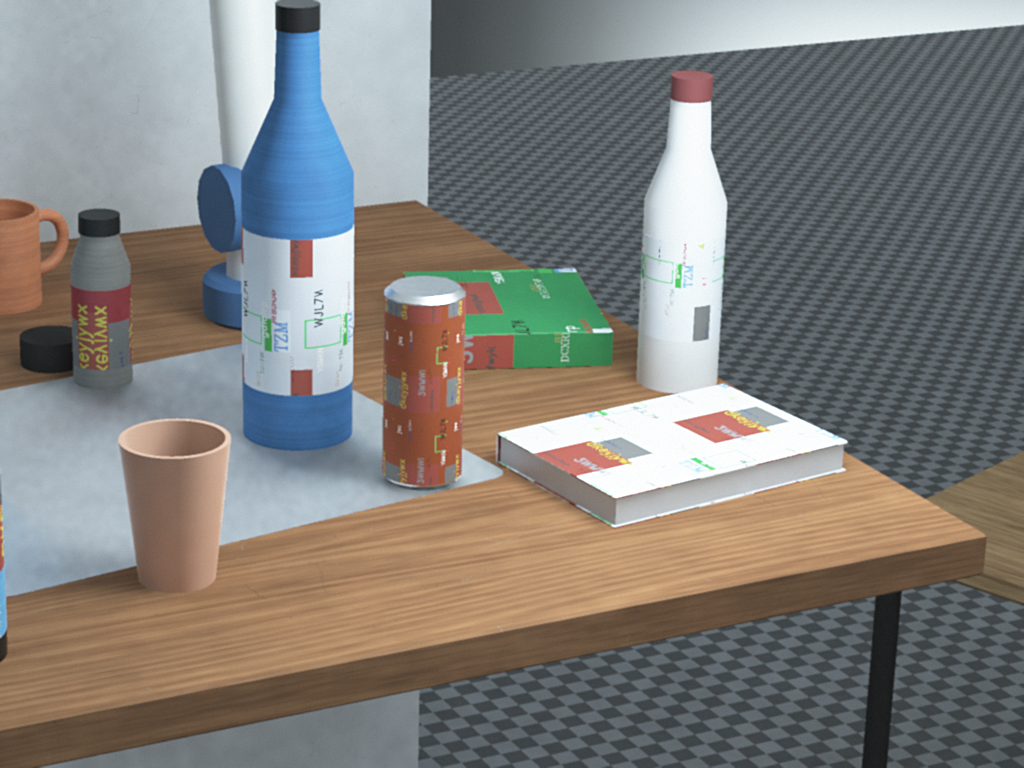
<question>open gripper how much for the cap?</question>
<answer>0.04 m</answer>
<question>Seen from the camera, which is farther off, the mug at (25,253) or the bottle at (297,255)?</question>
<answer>the mug</answer>
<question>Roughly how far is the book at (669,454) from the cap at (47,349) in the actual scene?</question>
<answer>0.48 m</answer>
